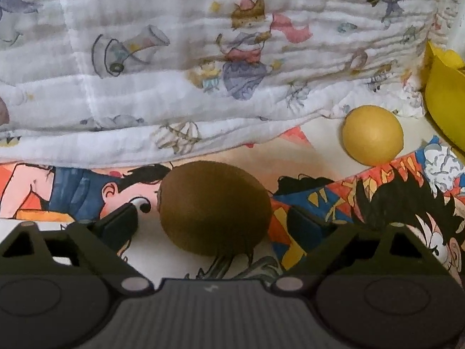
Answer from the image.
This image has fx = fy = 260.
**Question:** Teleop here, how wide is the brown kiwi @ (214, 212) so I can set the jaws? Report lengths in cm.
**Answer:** 6.3 centimeters

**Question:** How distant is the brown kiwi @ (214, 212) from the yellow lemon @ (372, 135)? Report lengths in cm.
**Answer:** 15.9 centimeters

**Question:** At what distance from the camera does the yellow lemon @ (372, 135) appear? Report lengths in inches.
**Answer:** 7.7 inches

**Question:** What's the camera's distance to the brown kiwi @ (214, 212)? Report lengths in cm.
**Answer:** 12.5 centimeters

